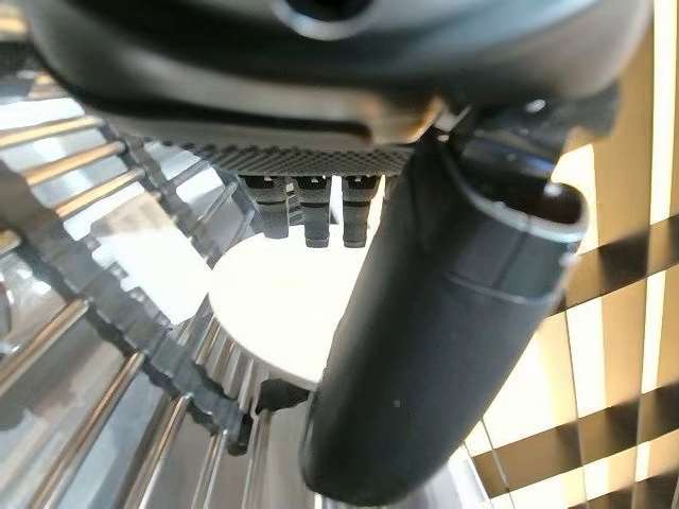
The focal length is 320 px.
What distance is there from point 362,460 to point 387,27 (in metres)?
0.07

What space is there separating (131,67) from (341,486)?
84 mm

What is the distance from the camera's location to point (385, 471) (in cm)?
6.5

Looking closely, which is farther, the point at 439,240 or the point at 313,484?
the point at 313,484

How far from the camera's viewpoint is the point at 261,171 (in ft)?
0.26

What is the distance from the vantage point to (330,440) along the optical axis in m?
0.07

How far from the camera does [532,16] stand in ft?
0.14

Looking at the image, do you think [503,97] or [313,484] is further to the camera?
[313,484]

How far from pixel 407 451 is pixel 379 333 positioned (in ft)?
0.08

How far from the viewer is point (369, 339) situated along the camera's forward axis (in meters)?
0.06

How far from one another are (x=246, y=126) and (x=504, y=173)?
0.151ft

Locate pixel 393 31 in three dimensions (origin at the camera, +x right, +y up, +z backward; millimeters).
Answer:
(5, 32, -44)

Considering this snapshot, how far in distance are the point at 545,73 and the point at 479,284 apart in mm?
34

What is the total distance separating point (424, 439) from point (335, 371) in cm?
2.1

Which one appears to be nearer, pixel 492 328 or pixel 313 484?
pixel 492 328

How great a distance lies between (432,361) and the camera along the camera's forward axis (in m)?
0.06

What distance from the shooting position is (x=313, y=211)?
0.14 meters

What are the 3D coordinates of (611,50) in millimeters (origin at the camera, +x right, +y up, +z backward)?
(38, 32, -48)

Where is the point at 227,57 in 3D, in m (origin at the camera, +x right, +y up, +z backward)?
(-0.018, 0.030, -0.046)

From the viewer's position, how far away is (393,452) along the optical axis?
0.208 ft

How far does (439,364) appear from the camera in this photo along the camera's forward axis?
0.06 m
